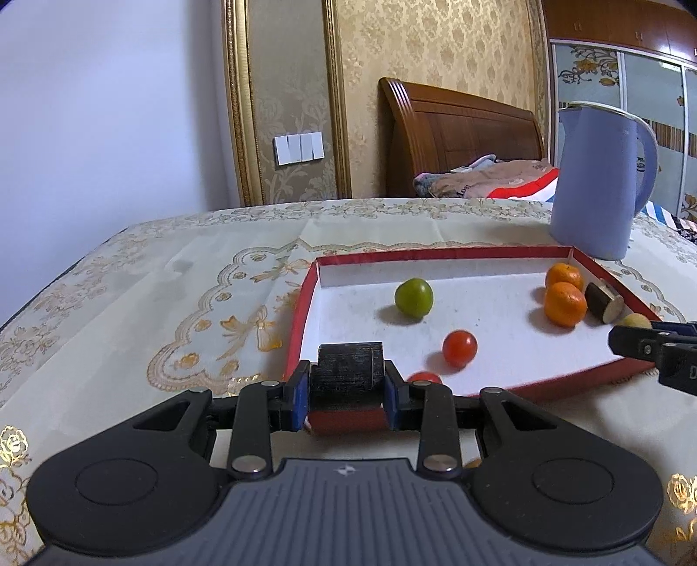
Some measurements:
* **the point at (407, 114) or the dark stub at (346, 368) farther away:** point at (407, 114)
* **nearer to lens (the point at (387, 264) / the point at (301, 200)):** point at (387, 264)
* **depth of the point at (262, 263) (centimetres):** 41
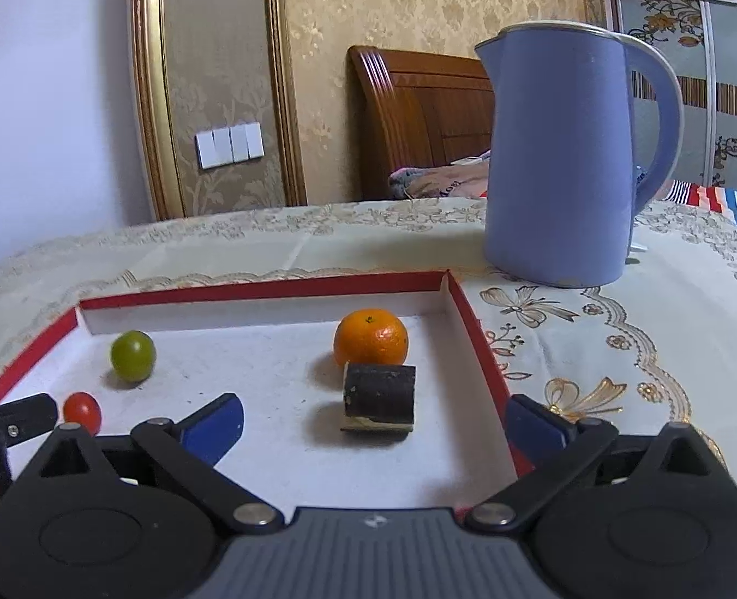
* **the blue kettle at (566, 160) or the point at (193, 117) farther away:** point at (193, 117)
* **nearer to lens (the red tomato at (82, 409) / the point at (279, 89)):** red tomato at (82, 409)
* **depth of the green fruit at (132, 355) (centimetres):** 23
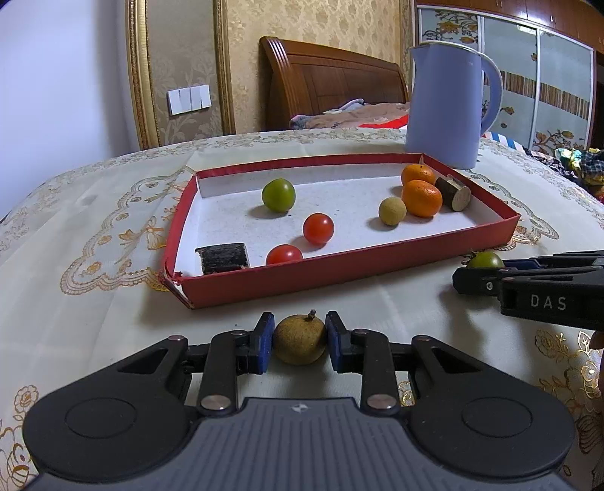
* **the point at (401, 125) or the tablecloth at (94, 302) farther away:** point at (401, 125)
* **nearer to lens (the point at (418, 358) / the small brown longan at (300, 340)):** point at (418, 358)
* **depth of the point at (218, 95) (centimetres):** 94
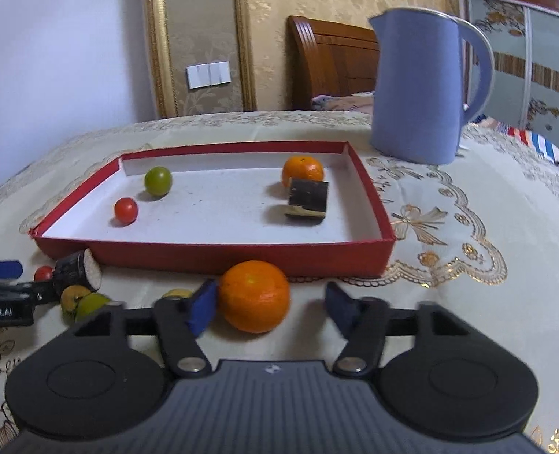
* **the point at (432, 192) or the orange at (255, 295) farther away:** point at (432, 192)
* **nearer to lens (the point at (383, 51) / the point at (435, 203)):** point at (435, 203)
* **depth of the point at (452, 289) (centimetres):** 16
